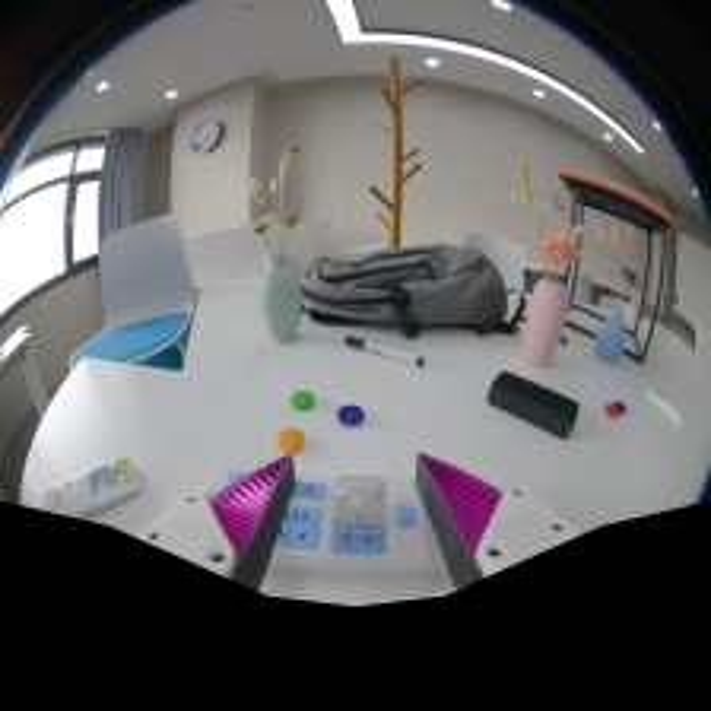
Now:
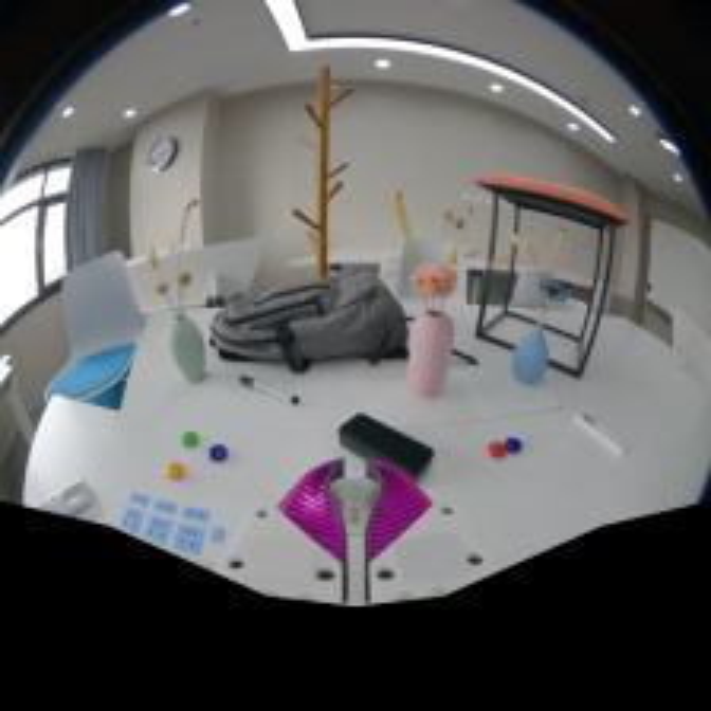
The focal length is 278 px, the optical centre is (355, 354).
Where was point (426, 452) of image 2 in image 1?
[574, 406]
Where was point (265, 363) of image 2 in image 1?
[369, 326]
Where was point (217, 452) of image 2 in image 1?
[347, 414]
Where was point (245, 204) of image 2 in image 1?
[294, 192]
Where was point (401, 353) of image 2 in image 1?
[503, 328]
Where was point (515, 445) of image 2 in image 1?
[621, 408]
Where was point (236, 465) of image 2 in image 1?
[378, 428]
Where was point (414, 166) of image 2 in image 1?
[463, 163]
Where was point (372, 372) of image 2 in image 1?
[483, 343]
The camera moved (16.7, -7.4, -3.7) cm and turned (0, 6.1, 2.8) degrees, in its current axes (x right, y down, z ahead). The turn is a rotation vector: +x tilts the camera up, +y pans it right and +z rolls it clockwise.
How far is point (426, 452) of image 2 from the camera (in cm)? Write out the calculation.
Match in image 1: (574, 406)
Lens distortion: too large to triangulate
Estimated depth ≈ 33.8 cm
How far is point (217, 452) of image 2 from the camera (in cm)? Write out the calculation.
Match in image 1: (347, 414)
Lens distortion: too large to triangulate
Estimated depth ≈ 35.0 cm
